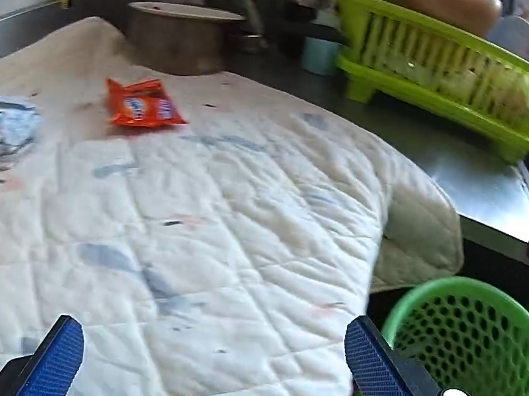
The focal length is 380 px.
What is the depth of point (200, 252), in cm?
28.3
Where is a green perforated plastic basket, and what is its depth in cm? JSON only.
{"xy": [474, 356], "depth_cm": 40.2}
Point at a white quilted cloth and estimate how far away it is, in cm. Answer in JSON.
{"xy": [150, 252], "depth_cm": 27.8}
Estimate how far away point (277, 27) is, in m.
0.520
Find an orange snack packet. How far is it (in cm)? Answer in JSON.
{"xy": [144, 104], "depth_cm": 40.1}
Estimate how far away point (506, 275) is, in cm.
39.9
